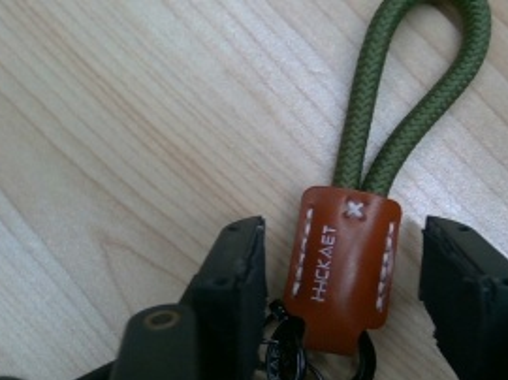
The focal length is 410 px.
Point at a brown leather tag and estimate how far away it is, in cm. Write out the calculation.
Position in the image: (347, 226)
Edge pixels: (328, 350), (354, 190)
Apparent size = sqrt((354 - 328)^2 + (350 - 190)^2) = 162 px
Real size: about 3.9 cm
Distance from the camera = focal length * real size / apparent size = 410 * 3.9 / 162 = 9.9 cm
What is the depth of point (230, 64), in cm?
11.2
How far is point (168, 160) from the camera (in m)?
0.111
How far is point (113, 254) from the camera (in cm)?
11.1
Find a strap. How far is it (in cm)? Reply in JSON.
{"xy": [446, 89], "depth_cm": 10.6}
